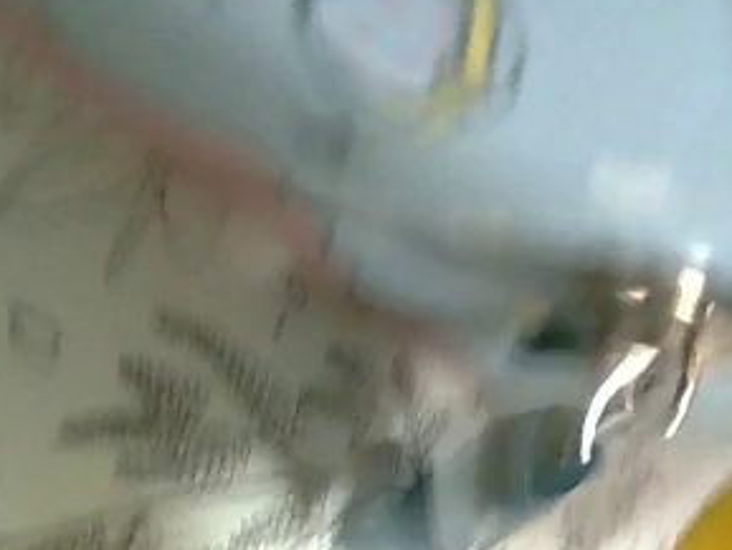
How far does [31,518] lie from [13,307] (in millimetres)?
18

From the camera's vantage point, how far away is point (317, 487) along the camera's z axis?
0.394 feet

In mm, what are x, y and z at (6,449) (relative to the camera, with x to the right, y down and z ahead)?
(-28, 14, 82)

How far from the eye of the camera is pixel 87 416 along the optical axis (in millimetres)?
89

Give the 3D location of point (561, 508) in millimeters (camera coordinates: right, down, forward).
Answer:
(40, 48, 197)

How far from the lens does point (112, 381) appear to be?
3.57 inches

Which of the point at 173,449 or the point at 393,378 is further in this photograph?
the point at 393,378

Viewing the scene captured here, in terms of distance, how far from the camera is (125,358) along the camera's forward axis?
92mm

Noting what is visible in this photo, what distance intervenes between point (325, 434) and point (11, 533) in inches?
1.75

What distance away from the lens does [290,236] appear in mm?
111

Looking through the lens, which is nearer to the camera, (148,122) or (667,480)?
(148,122)

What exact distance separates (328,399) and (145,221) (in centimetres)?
3.7

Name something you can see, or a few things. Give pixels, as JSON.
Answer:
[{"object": "padlock", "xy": [477, 475]}]

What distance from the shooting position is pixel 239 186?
4.03 inches

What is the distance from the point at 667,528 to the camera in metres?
0.282

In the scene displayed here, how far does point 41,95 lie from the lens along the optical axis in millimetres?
82

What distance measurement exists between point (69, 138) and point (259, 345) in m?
0.032

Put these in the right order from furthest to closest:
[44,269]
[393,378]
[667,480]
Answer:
[667,480] > [393,378] > [44,269]
